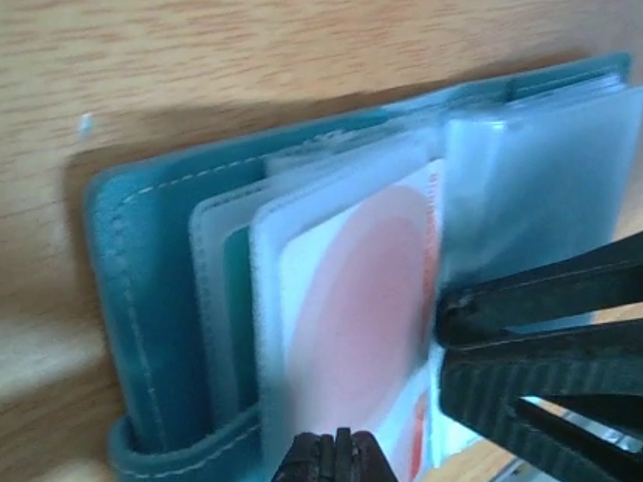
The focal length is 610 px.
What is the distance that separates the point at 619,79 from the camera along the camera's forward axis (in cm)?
17.2

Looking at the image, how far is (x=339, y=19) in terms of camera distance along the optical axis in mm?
106

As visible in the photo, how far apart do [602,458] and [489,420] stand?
2.4 cm

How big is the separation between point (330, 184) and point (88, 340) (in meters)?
0.044

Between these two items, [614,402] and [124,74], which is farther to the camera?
[614,402]

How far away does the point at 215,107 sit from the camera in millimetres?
95

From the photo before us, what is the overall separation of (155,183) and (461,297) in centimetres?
8.0

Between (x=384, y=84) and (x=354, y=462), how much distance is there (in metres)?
0.072

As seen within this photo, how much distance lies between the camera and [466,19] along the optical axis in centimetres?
12.9

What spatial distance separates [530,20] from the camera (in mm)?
145

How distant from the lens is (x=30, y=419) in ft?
0.289

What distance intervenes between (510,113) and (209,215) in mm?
77

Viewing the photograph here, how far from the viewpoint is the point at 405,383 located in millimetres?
131

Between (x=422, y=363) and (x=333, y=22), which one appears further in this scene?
(x=422, y=363)

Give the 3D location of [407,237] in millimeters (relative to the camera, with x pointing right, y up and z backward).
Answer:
(17, 1, -117)

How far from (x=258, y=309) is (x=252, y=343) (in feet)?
0.038

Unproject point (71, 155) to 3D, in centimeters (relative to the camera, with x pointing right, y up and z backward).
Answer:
(-3.4, 1.2, -8.2)

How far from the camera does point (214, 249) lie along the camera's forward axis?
3.55 inches

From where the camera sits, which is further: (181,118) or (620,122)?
(620,122)

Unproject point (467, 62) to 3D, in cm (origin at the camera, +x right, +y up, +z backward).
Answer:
(3.2, 3.9, -13.4)

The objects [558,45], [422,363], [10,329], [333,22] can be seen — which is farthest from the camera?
[558,45]

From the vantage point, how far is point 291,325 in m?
0.095

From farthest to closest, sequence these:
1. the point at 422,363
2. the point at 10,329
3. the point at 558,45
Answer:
1. the point at 558,45
2. the point at 422,363
3. the point at 10,329
